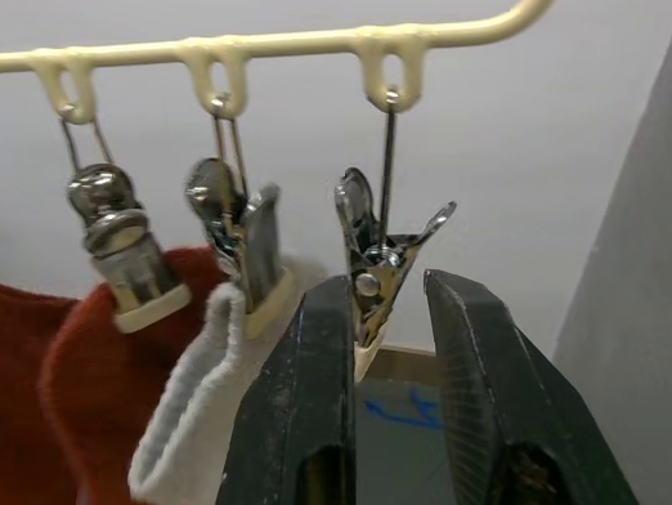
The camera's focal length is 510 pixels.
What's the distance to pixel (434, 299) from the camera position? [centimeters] about 9.6 cm
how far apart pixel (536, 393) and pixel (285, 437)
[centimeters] about 3.4 cm
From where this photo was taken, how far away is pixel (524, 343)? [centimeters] about 7.6 cm
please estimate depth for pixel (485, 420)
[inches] about 2.6 in
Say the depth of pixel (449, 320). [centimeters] about 8.5 cm
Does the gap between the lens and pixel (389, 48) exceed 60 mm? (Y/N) Y
